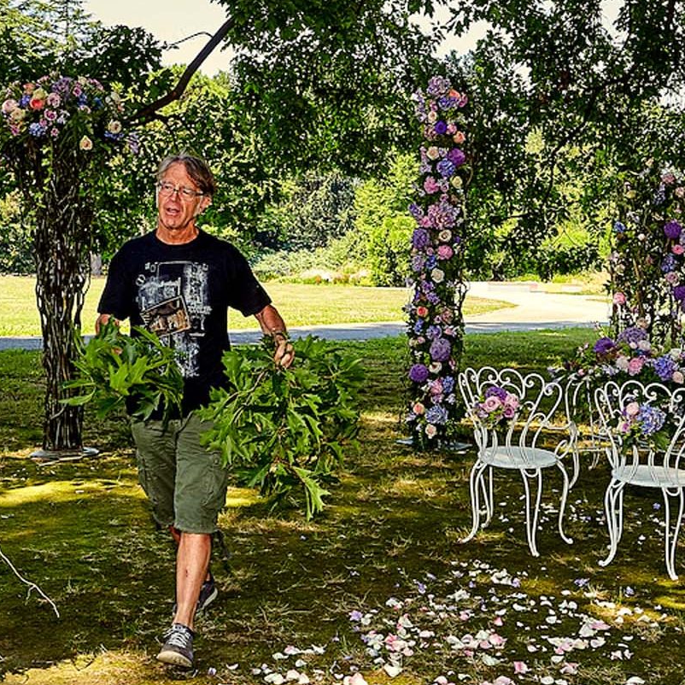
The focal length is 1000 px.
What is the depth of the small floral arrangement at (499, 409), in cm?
624.2
